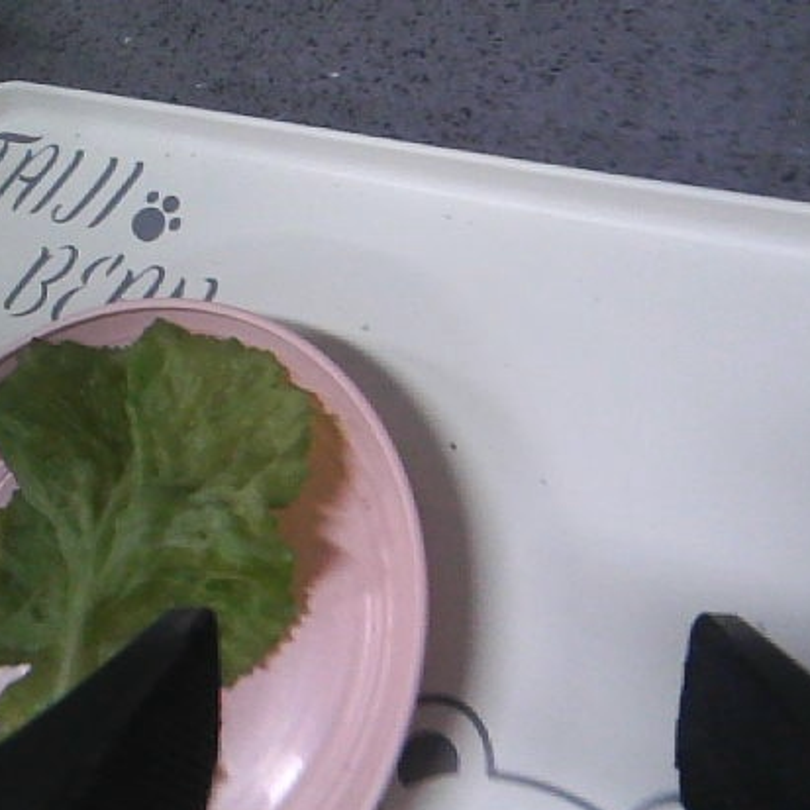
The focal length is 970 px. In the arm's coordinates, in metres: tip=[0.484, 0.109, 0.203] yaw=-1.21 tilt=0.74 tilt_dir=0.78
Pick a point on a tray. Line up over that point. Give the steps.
Tray: pixel (667, 403)
Spot straight below the gripper: (633, 713)
Gap right in the picture ≈ 0.013 m
Gap up in the picture ≈ 0.082 m
Picture right, in the arm's axes = (cos(yaw), sin(yaw)) = (cos(-1.21), sin(-1.21)) = (0.353, -0.936)
Picture up, in the arm's axes = (-sin(yaw), cos(yaw)) = (0.936, 0.353)
Move = gap right × picture right + gap up × picture up = 0.013 × (0.353, -0.936) + 0.082 × (0.936, 0.353) = (0.081, 0.017) m
Target = tip + move = (0.484, 0.109) + (0.081, 0.017) = (0.565, 0.126) m
Distance to move = √(0.081² + 0.017²) = 0.083 m
Lined up already (within 0.02 m)? 0.083 ≥ 0.02, so no
